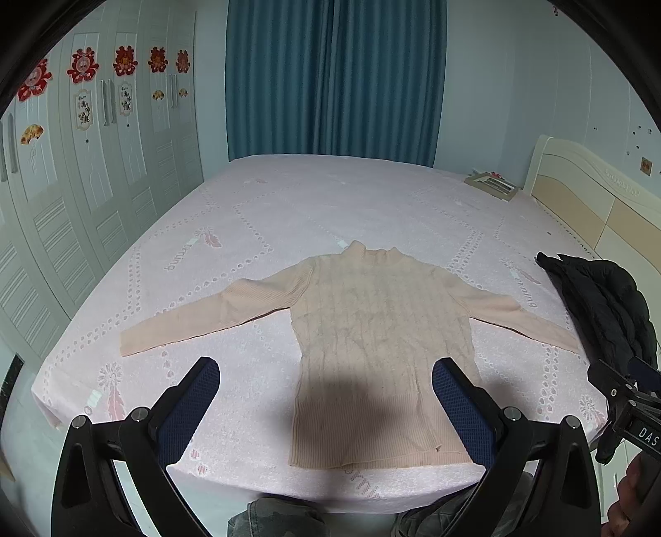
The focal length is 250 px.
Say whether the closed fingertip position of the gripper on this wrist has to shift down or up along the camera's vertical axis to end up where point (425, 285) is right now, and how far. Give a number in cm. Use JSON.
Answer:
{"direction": "up", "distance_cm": 3.9}

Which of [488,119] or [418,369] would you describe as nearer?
[418,369]

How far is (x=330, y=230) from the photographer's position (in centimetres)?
75.6

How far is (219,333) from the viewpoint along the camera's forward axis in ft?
1.47

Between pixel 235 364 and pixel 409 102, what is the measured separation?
226.7cm

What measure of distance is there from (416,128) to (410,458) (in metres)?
2.29

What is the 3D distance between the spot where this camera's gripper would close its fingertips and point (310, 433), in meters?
0.25

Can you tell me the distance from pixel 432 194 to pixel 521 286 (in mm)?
664

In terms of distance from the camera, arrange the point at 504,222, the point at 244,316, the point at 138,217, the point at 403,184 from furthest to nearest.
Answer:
the point at 138,217 → the point at 403,184 → the point at 504,222 → the point at 244,316

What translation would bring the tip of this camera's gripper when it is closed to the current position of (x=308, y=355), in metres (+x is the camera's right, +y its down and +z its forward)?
(-0.030, 0.082, 0.289)

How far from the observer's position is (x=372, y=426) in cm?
32.4

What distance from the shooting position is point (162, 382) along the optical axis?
1.156ft

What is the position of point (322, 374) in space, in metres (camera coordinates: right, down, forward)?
(-0.007, 0.140, 0.393)

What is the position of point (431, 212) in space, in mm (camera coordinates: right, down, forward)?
(415, -295, 919)

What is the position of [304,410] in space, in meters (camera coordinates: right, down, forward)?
(-0.033, 0.181, 0.341)

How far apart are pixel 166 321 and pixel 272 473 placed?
1.213 ft

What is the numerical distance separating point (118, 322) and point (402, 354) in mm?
615

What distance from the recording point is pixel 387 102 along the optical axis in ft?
5.50

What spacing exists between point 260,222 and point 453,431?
2.486 ft

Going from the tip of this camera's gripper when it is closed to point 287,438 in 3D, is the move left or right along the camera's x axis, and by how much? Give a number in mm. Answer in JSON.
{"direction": "left", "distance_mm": 54}

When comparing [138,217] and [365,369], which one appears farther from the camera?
[138,217]

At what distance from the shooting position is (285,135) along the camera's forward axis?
1927 mm

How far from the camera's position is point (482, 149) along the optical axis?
72.87 inches

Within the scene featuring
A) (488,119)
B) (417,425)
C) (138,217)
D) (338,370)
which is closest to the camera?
(417,425)

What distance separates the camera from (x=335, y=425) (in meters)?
0.33

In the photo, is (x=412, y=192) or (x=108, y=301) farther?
(x=412, y=192)

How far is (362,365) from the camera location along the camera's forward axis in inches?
15.85
